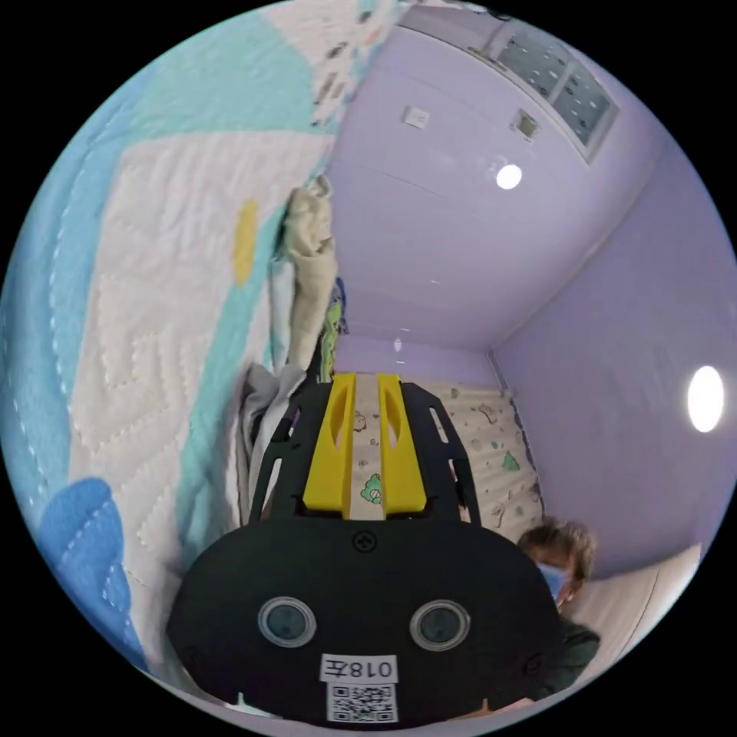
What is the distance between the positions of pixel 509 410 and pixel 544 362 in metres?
0.676

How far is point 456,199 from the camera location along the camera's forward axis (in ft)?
3.394

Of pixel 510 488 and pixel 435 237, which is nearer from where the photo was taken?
pixel 435 237

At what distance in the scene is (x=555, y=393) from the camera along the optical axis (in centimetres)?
180.2

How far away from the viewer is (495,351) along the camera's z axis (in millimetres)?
2572

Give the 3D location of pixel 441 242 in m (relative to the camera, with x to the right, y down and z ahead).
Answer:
(0.501, -0.949, 1.320)

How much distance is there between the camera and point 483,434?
1.869m

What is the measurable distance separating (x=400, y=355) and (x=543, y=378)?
64.93 inches

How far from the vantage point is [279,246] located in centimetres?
24.7

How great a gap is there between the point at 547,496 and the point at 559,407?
0.990m

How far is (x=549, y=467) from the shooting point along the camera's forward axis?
173.3cm

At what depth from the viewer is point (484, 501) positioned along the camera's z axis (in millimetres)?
1513

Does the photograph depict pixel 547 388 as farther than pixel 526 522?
Yes

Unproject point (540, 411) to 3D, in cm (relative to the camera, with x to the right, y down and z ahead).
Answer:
(187.7, 39.1, 195.4)

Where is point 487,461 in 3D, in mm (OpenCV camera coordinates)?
(1073, 782, 1731)

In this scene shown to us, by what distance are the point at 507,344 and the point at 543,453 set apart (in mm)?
1382

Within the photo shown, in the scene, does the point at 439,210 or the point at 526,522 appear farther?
the point at 526,522

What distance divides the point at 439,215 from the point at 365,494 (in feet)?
6.213

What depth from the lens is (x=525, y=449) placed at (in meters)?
1.947

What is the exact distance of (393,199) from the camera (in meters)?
1.029

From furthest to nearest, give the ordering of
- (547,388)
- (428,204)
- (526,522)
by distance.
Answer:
1. (547,388)
2. (526,522)
3. (428,204)

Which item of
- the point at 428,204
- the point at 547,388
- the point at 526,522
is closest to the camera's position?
the point at 428,204

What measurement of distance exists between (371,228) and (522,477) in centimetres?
257.6
